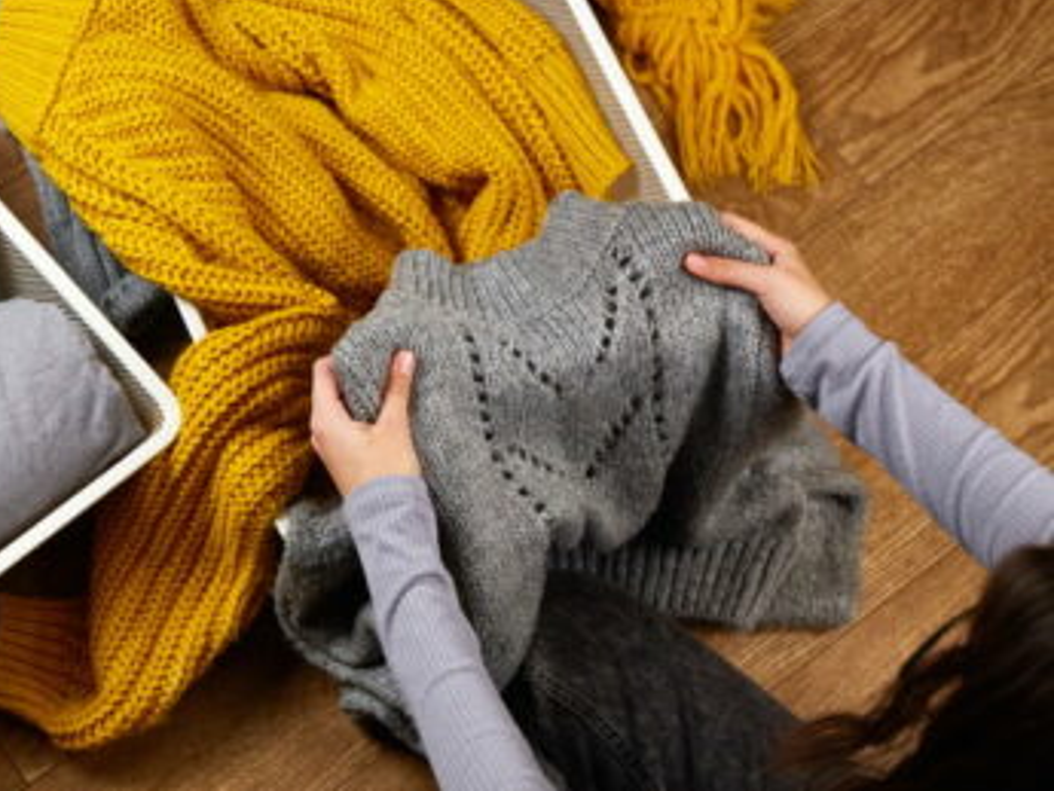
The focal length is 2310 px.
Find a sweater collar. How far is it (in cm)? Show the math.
Location: (514, 267)
Edge pixels: (389, 291), (618, 227)
Size in the image = √((618 - 389)² + (291 - 227)²) = 238 px
Real size ≈ 16.2 cm
Depth = focal length × real size / size in the image = 2310 × 16.2 / 238 = 157.2 cm
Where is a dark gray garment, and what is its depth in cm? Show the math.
Location: (588, 444)
Edge pixels: (294, 511), (795, 401)
Size in the image = √((795 - 294)² + (511 - 401)²) = 513 px
Real size ≈ 35.0 cm
Depth = focal length × real size / size in the image = 2310 × 35.0 / 513 = 157.6 cm
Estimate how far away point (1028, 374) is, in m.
1.89
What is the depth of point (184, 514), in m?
1.68
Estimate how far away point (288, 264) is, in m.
1.68
